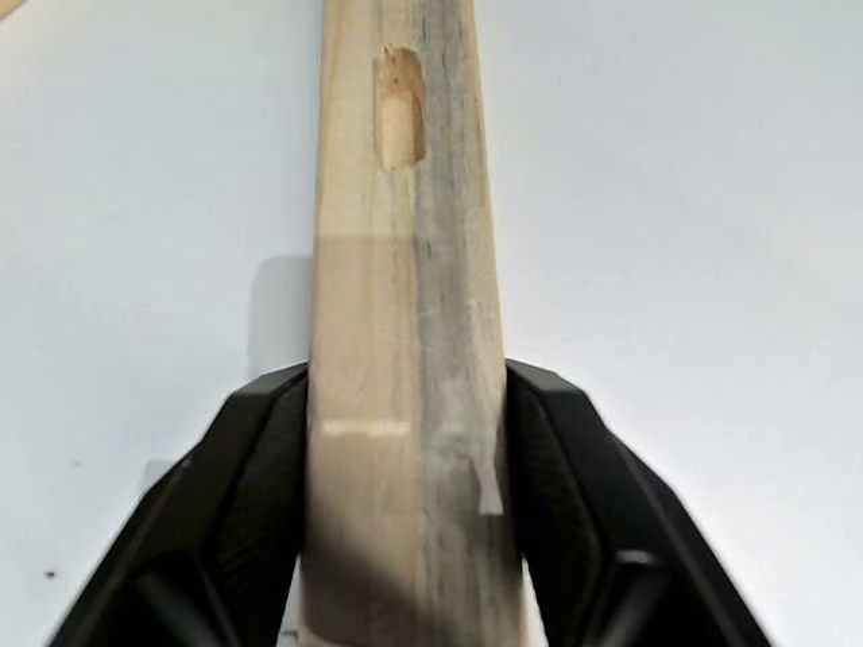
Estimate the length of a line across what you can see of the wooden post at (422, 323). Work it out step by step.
Real size ~ 4.0 cm
Edge pixels: (314, 323), (499, 323)
Apparent size = 499 - 314 = 185 px
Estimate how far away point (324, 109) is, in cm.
10.2
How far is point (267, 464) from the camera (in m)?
0.067
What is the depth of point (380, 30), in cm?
10.7
